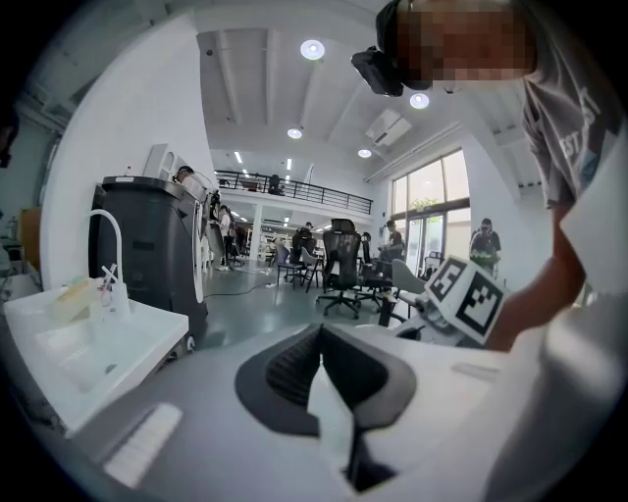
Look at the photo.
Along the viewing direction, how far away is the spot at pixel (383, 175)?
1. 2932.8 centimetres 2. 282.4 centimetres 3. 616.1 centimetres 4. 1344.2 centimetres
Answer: 3
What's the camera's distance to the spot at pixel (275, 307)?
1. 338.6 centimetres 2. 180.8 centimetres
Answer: 2
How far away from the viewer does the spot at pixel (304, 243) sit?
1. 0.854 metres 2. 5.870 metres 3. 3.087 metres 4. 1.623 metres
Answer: 3
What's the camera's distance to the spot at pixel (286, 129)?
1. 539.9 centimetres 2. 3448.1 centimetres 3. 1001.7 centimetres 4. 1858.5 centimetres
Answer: 1
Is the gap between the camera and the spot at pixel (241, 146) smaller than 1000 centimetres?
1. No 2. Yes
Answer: 2
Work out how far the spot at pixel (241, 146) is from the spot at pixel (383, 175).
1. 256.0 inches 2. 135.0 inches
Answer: 1
